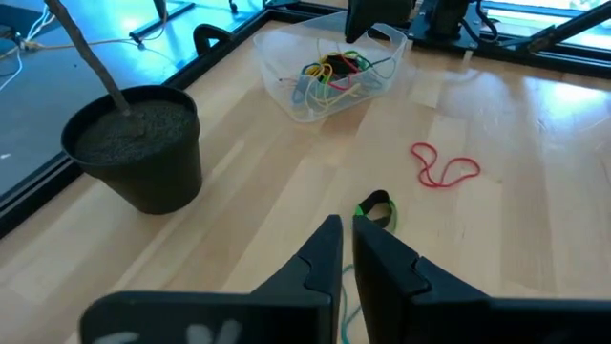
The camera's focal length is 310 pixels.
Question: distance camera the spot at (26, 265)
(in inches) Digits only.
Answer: 12

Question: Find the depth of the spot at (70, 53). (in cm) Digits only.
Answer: 245

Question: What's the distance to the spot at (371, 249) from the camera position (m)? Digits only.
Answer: 0.08

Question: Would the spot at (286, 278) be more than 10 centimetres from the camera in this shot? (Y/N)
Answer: N

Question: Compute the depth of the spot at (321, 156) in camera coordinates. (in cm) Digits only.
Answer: 40

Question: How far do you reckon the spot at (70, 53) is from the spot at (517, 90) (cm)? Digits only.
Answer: 309

